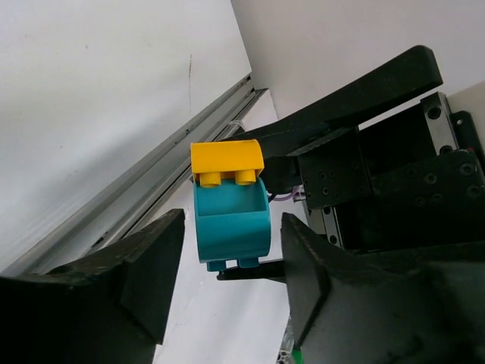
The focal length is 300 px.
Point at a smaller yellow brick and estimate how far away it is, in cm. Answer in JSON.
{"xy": [226, 162], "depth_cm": 13.1}
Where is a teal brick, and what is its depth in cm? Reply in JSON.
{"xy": [231, 224], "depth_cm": 12.6}
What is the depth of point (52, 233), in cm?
27.6
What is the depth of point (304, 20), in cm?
61.8
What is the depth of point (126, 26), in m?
0.367
